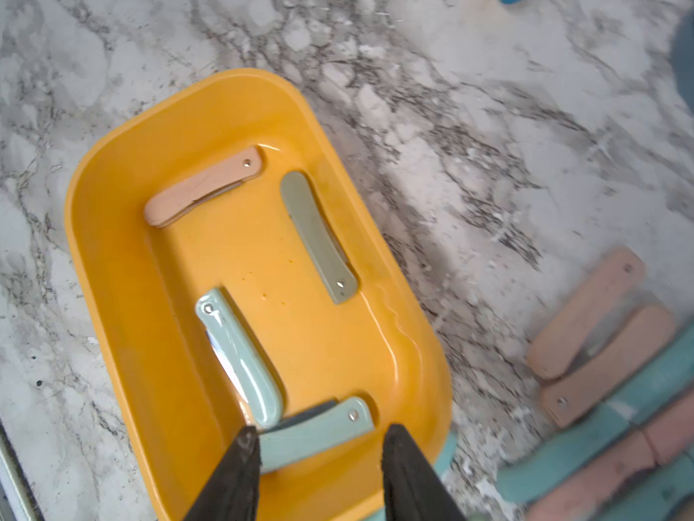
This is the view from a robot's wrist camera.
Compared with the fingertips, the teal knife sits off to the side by 10 mm right.
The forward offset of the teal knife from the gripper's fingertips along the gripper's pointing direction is 85 mm.
